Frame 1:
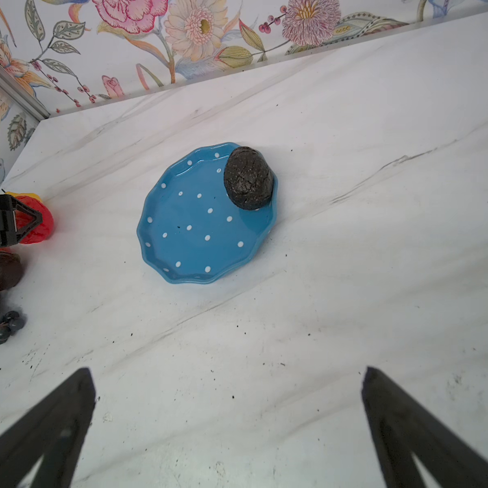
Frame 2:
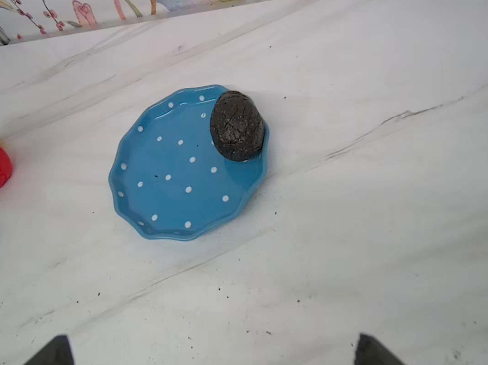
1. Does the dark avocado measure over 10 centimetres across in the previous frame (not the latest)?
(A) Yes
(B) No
(B) No
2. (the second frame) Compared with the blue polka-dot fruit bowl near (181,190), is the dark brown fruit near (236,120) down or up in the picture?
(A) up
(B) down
(A) up
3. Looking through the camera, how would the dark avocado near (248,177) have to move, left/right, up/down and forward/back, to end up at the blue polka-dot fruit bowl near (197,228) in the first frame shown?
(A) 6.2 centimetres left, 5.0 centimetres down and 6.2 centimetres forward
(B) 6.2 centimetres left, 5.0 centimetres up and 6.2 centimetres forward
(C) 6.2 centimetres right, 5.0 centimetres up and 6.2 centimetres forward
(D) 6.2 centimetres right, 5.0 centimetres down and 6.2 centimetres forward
(A) 6.2 centimetres left, 5.0 centimetres down and 6.2 centimetres forward
